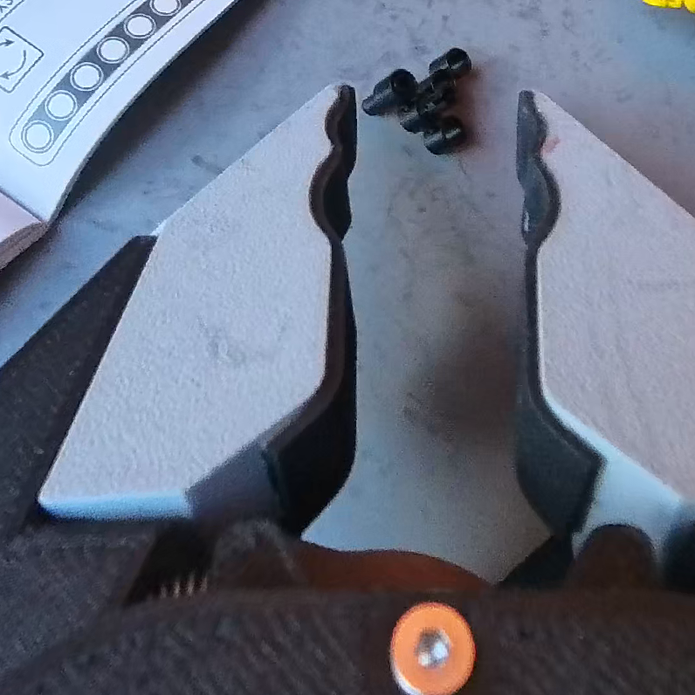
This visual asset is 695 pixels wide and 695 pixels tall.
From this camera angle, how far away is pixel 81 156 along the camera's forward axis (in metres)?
0.15

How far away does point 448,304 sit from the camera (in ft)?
0.52

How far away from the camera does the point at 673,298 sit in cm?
8.1

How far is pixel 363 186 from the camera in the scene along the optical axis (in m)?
0.16

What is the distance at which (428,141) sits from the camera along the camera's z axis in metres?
0.16
